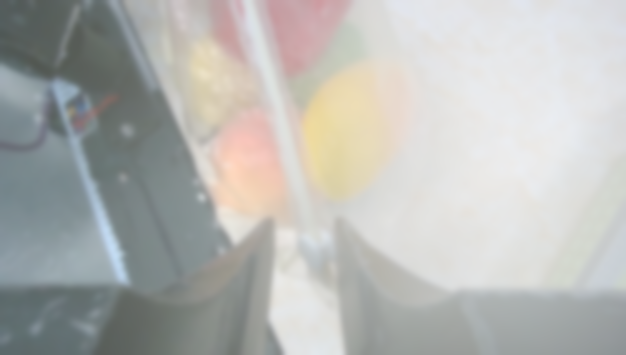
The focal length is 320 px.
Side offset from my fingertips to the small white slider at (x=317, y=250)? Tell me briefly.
Maybe 0.5 centimetres right.

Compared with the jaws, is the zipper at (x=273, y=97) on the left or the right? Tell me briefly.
Left!

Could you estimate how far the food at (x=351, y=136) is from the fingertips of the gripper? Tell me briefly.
5.3 centimetres.

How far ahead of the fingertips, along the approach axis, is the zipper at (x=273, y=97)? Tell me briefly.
Close to 2.4 centimetres.

